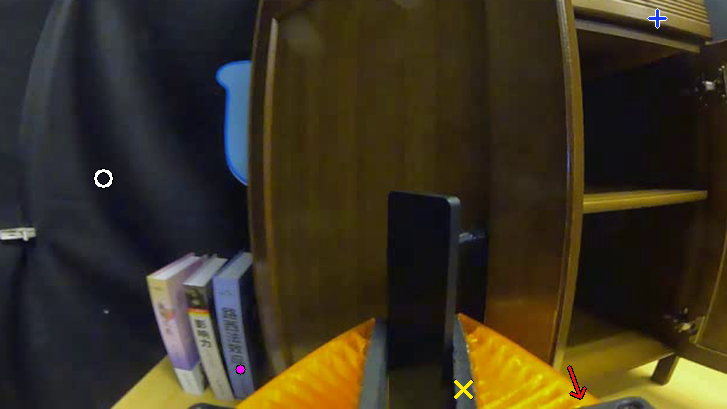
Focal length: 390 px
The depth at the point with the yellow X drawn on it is 3.5 inches.
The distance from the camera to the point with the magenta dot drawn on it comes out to 19.6 inches.
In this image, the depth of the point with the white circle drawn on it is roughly 26.8 inches.
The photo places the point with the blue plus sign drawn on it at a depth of 11.7 inches.
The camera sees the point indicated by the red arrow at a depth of 2.9 inches.
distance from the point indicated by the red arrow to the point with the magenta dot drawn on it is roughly 21.1 inches
